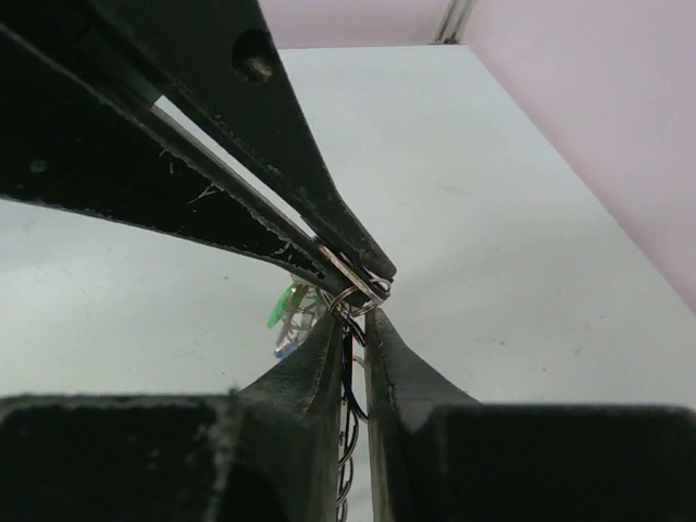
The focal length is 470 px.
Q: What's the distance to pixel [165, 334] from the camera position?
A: Somewhere near 15.2 inches.
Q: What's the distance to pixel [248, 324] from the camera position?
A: Somewhere near 16.1 inches.
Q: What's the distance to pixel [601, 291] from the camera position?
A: Somewhere near 21.1 inches.
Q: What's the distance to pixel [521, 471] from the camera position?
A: Somewhere near 1.2 inches.
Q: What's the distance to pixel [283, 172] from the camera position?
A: Somewhere near 3.6 inches.
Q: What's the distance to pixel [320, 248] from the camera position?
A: Somewhere near 4.4 inches.
